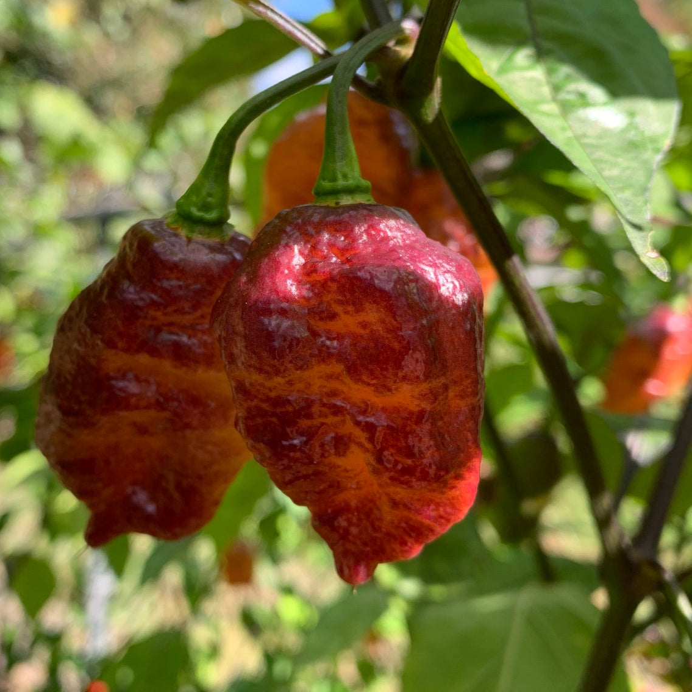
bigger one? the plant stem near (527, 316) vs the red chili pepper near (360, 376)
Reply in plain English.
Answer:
Larger one: the plant stem.
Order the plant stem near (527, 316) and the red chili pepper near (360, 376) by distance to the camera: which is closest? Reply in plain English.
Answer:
Should be the red chili pepper.
